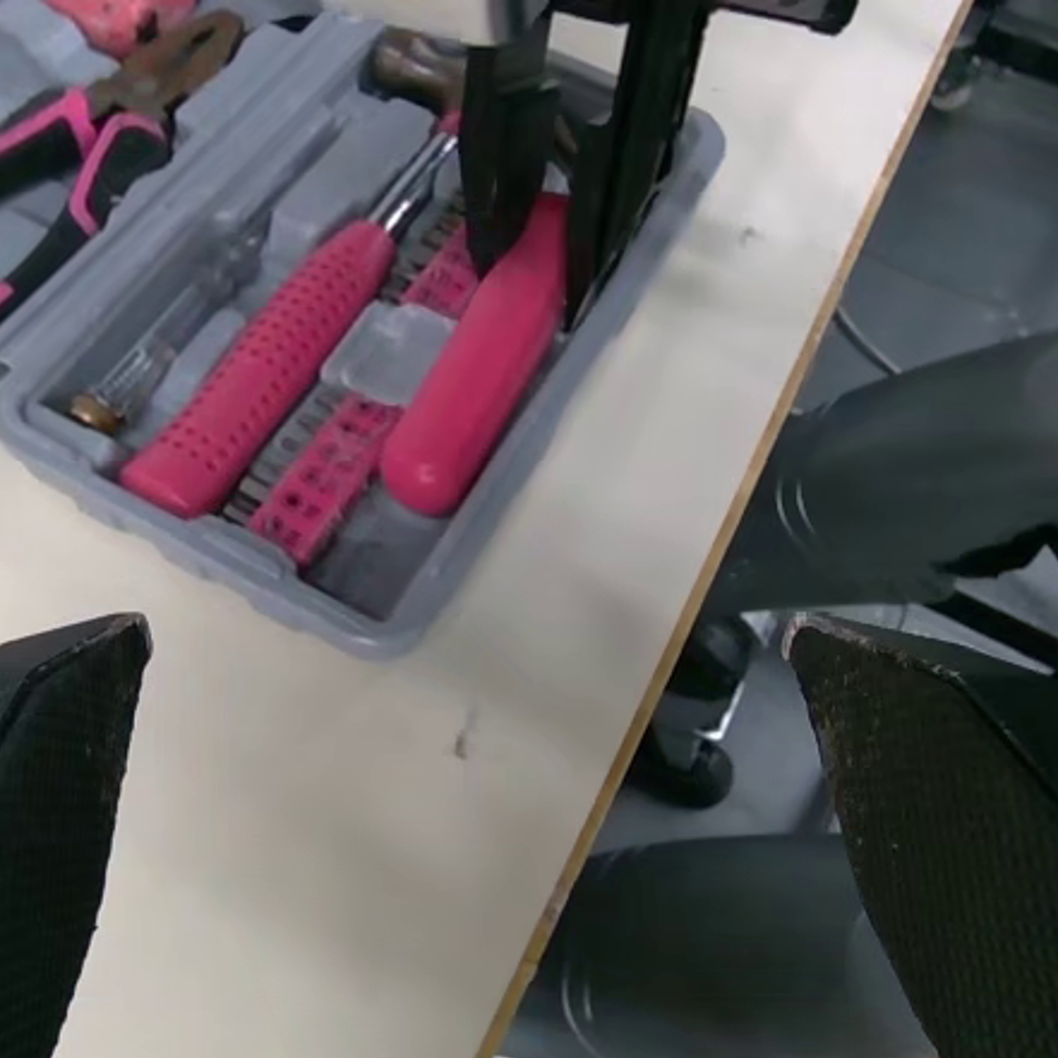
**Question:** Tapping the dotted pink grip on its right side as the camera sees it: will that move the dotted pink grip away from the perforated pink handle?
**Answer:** yes

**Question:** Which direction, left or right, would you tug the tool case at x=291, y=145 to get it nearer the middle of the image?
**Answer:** right

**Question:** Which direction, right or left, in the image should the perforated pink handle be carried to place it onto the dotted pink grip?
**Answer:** left

